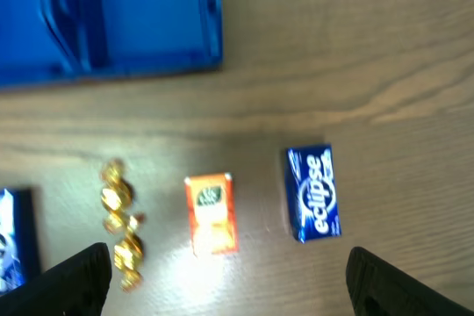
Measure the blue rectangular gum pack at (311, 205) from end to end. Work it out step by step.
Physical size ≈ 7.6 cm
Endpoints: (305, 146), (315, 239)
Size in the image = √((315 - 305)² + (239 - 146)²) = 94 px
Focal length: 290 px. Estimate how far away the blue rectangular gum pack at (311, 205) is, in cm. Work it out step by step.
Distance = focal length × physical size / size in the image = 290 × 7.6 / 94 = 23.4 cm
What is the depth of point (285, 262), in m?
0.25
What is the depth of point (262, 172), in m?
0.25
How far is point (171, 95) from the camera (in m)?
0.25
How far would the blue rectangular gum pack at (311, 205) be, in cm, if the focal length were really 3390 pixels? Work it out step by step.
Distance = focal length × physical size / size in the image = 3390 × 7.6 / 94 = 274.1 cm
